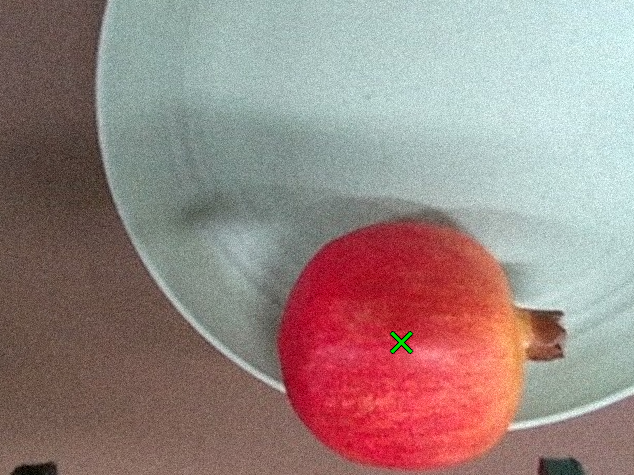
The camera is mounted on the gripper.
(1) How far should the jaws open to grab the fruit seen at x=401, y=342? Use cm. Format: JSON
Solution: {"estimate_cm": 7.8}
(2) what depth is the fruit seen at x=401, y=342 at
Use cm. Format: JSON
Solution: {"estimate_cm": 22.6}
